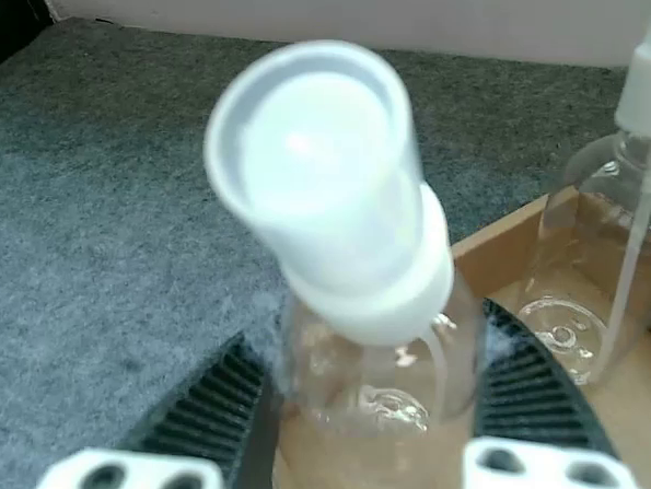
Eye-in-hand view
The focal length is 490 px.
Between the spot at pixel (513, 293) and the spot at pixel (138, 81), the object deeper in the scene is the spot at pixel (138, 81).
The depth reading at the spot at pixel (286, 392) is 114 mm.
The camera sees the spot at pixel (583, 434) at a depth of 77 mm.
